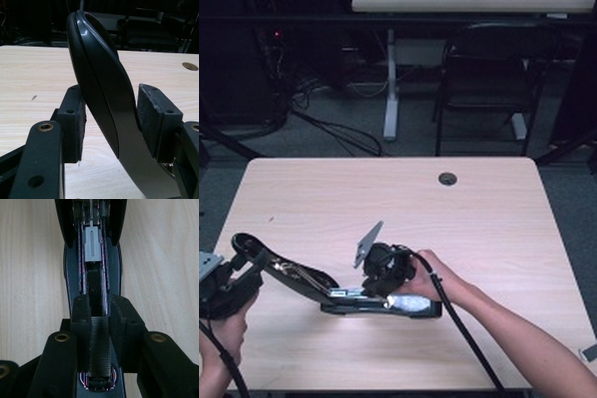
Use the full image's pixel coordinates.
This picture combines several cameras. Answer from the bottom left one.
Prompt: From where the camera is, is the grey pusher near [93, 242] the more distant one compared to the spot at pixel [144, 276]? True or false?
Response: False

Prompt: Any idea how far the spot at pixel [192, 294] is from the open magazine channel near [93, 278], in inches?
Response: I'd say 4.1 inches.

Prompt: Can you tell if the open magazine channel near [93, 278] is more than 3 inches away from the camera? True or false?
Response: True

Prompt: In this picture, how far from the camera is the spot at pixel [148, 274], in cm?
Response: It's 17.7 centimeters away.

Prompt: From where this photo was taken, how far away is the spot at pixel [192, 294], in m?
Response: It's 0.173 meters away.

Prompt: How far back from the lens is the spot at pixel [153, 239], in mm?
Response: Roughly 186 millimeters.

